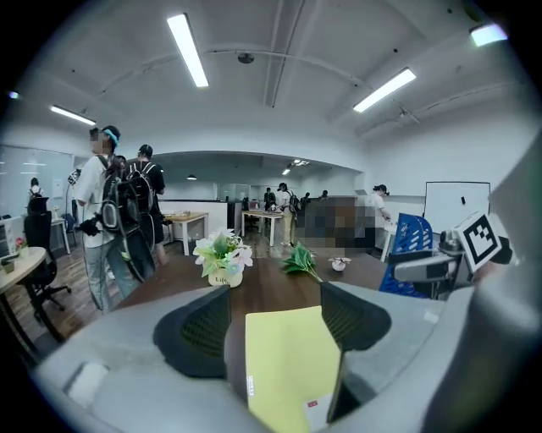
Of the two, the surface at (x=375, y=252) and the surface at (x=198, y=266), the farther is the surface at (x=375, y=252).
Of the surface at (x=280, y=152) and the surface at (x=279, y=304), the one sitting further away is the surface at (x=280, y=152).
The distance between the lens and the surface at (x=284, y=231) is 2.95 metres.
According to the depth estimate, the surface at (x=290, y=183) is 5.24 metres from the camera.
